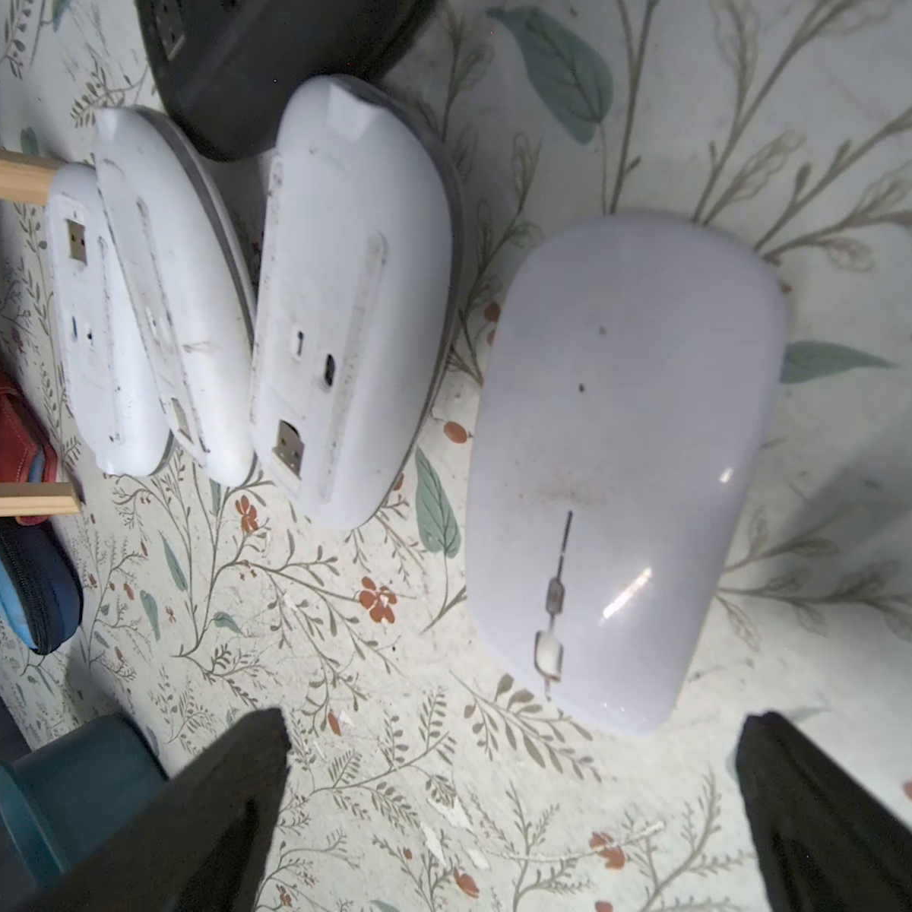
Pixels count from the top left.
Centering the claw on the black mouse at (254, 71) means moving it two inches to the left and four inches up.
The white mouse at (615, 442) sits two inches from the gripper's fingertips.
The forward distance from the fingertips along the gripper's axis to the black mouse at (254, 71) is three inches.
